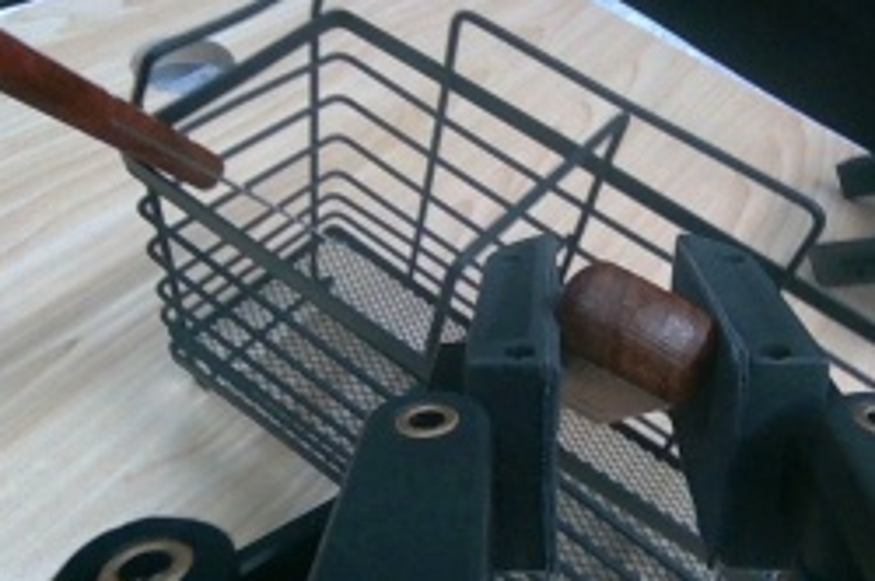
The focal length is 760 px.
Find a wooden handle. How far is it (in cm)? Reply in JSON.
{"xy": [631, 327], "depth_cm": 9.0}
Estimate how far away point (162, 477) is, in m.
0.26
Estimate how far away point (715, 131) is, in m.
0.46
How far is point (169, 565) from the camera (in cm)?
5.7
